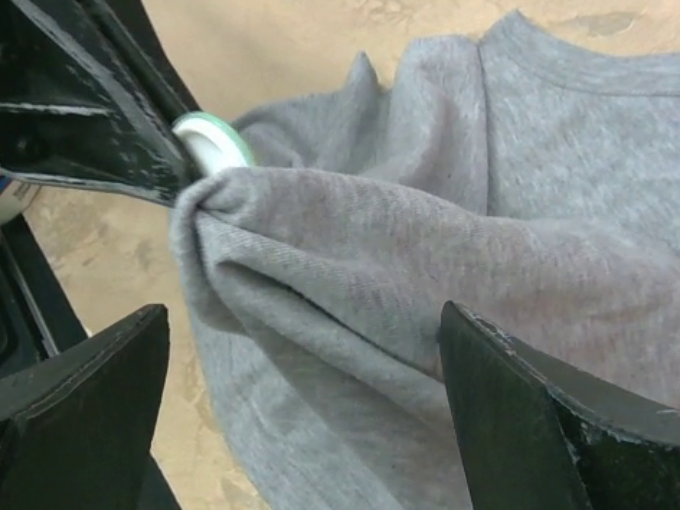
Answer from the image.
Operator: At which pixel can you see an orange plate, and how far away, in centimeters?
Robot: No orange plate in view, so I can't say.
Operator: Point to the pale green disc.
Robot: (212, 139)
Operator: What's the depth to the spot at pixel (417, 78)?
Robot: I'd say 29.8 cm.
